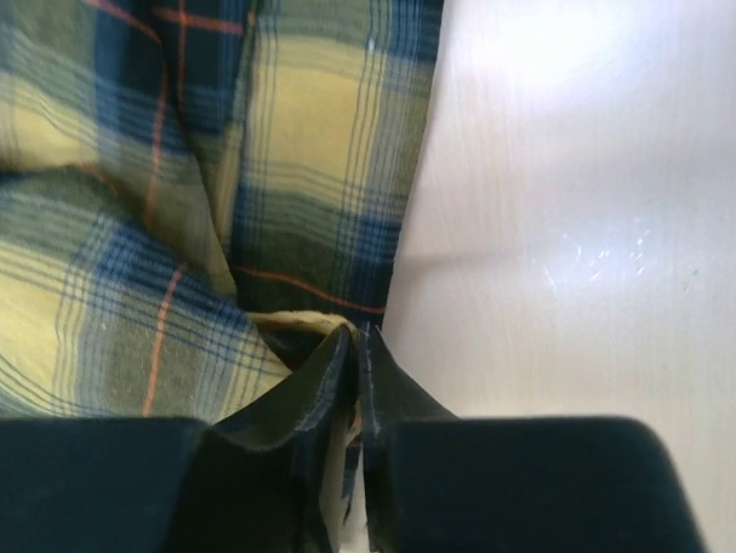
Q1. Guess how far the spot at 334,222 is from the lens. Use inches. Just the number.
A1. 7.6

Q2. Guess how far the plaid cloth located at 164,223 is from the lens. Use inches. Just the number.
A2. 6.9

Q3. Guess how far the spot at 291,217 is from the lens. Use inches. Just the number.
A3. 7.7

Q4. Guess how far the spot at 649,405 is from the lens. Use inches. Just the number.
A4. 7.8

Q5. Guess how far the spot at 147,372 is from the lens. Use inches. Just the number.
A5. 6.4

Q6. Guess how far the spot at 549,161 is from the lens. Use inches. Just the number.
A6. 6.9

